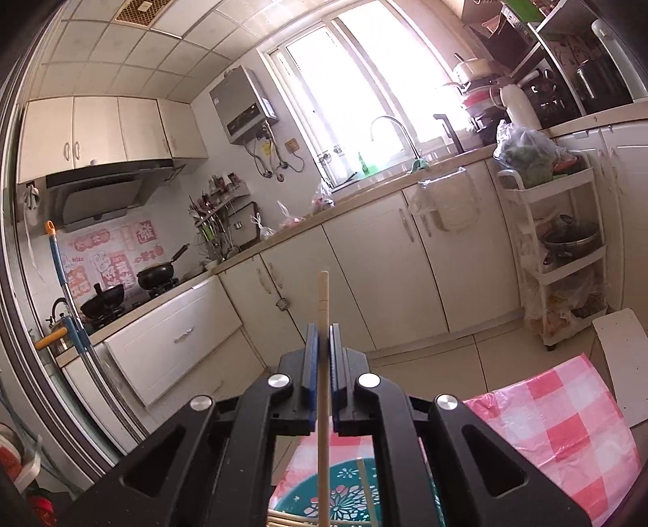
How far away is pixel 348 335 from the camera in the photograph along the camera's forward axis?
3.968 ft

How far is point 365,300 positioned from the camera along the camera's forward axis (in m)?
1.110

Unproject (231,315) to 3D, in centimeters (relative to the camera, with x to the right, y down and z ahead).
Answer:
(-53.3, 25.5, 135.6)

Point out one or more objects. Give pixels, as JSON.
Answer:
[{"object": "wooden chopstick", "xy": [323, 300]}, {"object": "white shelf cart", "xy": [559, 260]}, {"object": "white board", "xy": [620, 345]}]

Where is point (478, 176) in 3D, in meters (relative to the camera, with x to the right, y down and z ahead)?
(0.588, -0.361, 0.769)

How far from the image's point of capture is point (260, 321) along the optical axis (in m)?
1.364

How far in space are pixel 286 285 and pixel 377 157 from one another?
3.139 ft

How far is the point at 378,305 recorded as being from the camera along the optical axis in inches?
43.16

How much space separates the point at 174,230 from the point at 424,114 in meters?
2.010

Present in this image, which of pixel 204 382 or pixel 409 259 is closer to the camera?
pixel 409 259

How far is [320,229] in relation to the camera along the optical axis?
1069mm

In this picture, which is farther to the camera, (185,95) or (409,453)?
(185,95)

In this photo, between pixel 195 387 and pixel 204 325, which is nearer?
pixel 195 387

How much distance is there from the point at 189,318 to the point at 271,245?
21.81 inches

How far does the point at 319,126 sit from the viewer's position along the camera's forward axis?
4.811ft

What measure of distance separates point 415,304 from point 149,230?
1.853 meters

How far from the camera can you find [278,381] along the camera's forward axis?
0.257 feet

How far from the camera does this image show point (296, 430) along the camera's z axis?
67mm
